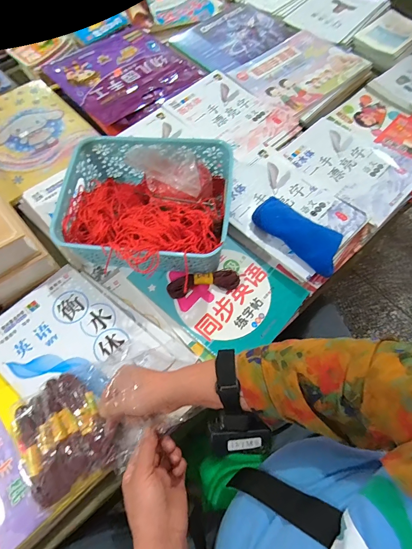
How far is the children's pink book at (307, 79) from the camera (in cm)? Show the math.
Endpoints: (227, 73), (371, 64)
Real span ≈ 36.5 cm
Apparent span = √((371 - 227)² + (73 - 64)²) = 144 px
Focal length ≈ 310 px
Distance from the camera = focal length × real span / apparent span = 310 × 36.5 / 144 = 78.6 cm
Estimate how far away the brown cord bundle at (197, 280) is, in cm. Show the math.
Endpoints: (166, 289), (239, 278)
Real span ≈ 12.6 cm
Apparent span = √((239 - 166)² + (289 - 278)²) = 74 px
Distance from the camera = focal length × real span / apparent span = 310 × 12.6 / 74 = 52.8 cm
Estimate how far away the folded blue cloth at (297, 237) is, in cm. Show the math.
Endpoints: (253, 212), (334, 257)
Real span ≈ 15.7 cm
Apparent span = √((334 - 253)² + (257 - 212)²) = 93 px
Distance from the camera = focal length × real span / apparent span = 310 × 15.7 / 93 = 52.3 cm
